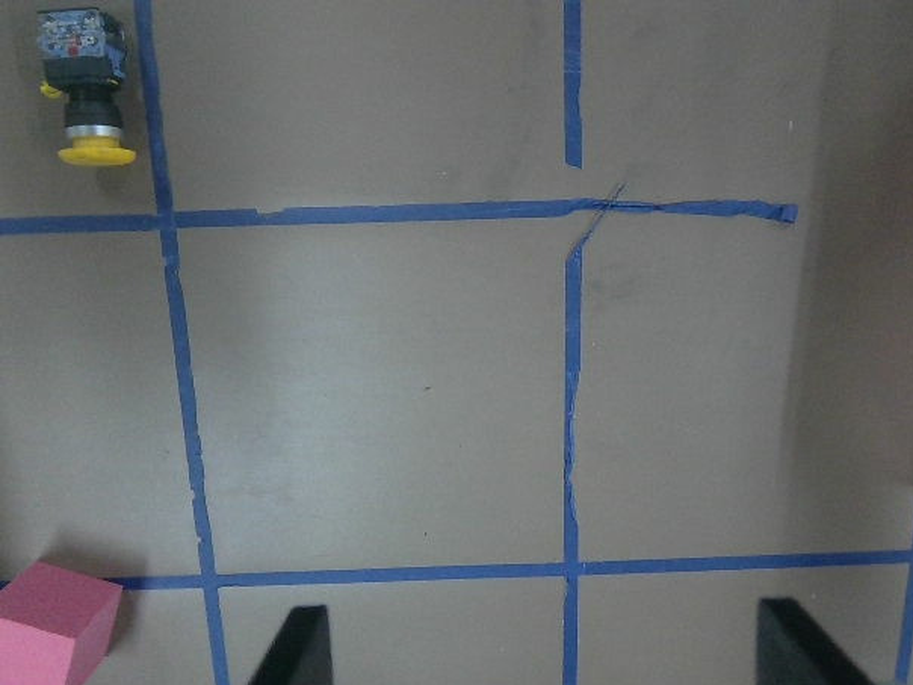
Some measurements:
Fingertips to the button at pixel [89, 92], what's the distance? Tell me briefly. The straight-line distance between the gripper tips and the button at pixel [89, 92] is 373 millimeters.
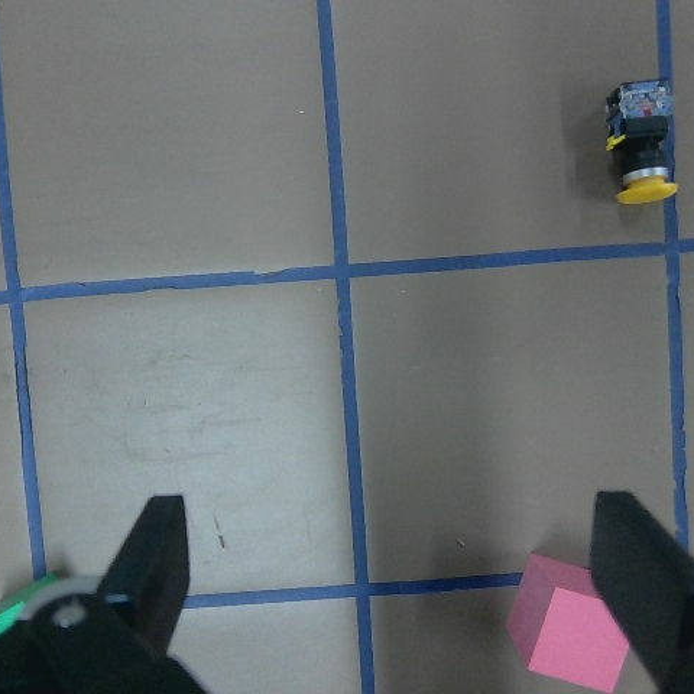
Fingertips to the button at pixel [639, 142], what's the distance? Tell me briefly. The straight-line distance between the gripper tips and the button at pixel [639, 142] is 393 millimeters.
